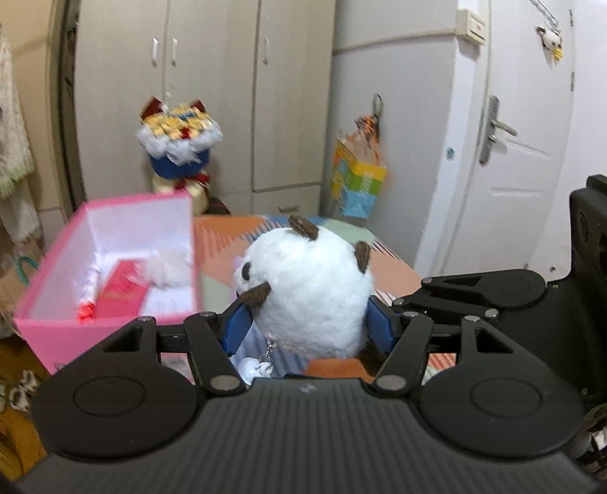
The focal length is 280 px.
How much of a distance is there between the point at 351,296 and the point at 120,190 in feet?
3.494

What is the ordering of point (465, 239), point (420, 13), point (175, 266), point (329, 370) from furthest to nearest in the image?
point (465, 239)
point (420, 13)
point (175, 266)
point (329, 370)

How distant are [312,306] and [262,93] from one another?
3.500 feet

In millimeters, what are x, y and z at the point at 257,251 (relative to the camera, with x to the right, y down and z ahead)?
(-25, 8, 144)

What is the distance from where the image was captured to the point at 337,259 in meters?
0.137

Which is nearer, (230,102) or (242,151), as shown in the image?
(230,102)

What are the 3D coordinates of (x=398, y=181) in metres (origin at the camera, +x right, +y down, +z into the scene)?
(0.297, -0.174, 0.875)

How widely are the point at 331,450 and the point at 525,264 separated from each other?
169.5 cm

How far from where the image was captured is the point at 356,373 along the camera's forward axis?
0.296 metres

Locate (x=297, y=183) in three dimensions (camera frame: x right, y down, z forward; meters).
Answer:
(-0.039, -0.234, 1.276)

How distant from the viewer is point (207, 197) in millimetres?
902

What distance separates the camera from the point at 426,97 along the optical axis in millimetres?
699

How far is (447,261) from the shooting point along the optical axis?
90.5 cm

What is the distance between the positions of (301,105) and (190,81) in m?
0.470

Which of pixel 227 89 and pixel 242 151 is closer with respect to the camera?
pixel 227 89

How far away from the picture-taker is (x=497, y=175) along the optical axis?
0.804 metres

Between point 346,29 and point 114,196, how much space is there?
3.831ft

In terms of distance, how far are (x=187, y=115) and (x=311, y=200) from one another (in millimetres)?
751

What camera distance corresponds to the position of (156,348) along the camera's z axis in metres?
0.074

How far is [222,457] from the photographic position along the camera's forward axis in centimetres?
3.6

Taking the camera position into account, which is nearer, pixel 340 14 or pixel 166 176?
pixel 166 176

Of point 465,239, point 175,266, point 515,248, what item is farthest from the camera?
point 515,248

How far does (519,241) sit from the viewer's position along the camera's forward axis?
3.500ft
